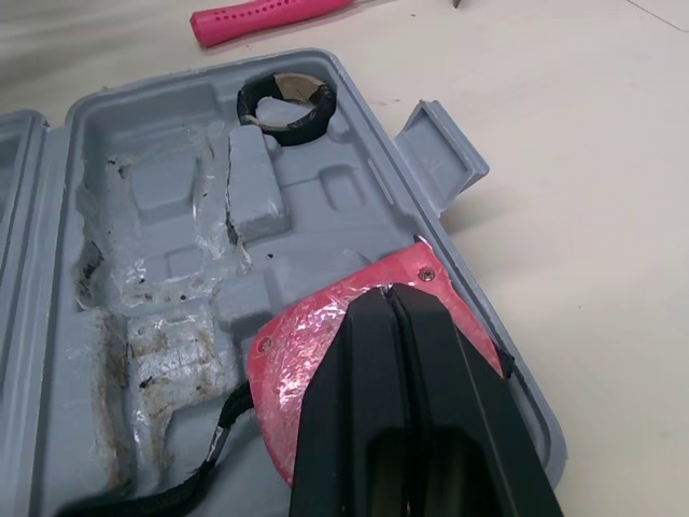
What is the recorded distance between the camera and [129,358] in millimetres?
132

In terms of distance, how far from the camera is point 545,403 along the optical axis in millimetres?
100

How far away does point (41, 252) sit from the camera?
0.468ft

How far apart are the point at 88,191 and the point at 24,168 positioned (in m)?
0.027

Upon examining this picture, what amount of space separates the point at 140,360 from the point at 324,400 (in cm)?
9.3

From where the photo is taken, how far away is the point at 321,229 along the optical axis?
16.1 cm

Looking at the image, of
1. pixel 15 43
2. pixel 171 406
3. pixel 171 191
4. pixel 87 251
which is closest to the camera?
pixel 171 406

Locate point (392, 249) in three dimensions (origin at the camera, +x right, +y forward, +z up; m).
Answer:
(0.016, 0.153, 0.004)

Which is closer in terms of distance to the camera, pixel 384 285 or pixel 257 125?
pixel 384 285

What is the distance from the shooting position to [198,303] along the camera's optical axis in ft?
0.486

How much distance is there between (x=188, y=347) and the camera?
0.136 meters

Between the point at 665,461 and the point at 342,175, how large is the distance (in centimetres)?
14.5

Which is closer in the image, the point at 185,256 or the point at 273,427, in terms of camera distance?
the point at 273,427

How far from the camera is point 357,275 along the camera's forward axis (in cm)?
11.7

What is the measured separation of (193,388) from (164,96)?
0.135 m

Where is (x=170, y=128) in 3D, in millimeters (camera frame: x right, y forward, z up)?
(-87, 204, 64)

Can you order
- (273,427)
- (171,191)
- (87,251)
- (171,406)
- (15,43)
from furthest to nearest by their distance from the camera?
(15,43) → (171,191) → (87,251) → (171,406) → (273,427)

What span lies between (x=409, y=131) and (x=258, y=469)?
0.125m

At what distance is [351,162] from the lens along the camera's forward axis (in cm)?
18.6

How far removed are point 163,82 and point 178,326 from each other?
0.116m

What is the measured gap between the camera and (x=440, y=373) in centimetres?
6.4

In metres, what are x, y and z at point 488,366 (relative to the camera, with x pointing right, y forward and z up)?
(0.023, 0.068, -0.017)

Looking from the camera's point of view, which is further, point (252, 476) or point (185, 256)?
point (185, 256)
